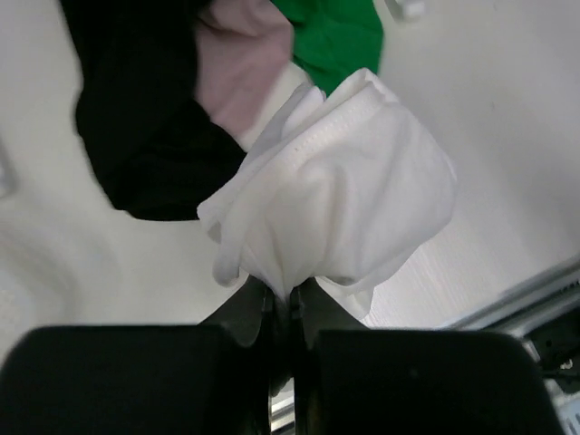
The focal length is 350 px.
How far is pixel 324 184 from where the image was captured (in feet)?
0.362

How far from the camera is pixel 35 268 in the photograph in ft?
1.260

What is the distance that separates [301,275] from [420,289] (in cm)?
30.5

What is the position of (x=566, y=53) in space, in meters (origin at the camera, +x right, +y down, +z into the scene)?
(0.316, -0.191, 0.401)

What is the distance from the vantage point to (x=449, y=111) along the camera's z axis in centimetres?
39.6

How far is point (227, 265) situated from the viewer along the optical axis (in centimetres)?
11.0

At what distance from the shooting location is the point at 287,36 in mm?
379

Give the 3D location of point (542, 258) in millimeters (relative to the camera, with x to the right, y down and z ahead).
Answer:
(271, 41, 377)

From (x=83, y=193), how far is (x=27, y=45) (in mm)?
193

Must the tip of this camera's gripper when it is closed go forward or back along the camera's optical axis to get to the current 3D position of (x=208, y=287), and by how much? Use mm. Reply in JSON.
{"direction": "forward", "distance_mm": 230}

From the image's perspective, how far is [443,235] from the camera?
1.251 feet

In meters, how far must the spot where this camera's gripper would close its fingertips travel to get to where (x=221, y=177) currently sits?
0.236

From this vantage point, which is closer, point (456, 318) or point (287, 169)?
point (287, 169)

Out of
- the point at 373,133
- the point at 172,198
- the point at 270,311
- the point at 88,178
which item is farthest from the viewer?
the point at 88,178

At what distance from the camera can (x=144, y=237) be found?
38.6 cm

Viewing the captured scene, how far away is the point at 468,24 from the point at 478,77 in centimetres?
6.6

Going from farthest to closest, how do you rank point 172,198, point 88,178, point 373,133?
point 88,178, point 172,198, point 373,133

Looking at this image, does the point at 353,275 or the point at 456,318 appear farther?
the point at 456,318

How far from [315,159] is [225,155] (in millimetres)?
276

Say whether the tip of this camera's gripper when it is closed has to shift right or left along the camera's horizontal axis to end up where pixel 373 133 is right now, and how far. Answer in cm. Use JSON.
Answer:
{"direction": "right", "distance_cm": 2.9}

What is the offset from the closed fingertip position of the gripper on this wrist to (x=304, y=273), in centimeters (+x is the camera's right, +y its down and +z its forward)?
(0.6, -0.3, -4.0)

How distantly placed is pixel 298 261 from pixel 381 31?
377 millimetres

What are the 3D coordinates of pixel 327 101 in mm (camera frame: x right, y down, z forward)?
(12, -40, 119)

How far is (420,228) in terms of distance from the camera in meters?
0.117

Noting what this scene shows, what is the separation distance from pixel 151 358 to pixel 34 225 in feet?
1.461

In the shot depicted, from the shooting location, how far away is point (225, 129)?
389 millimetres
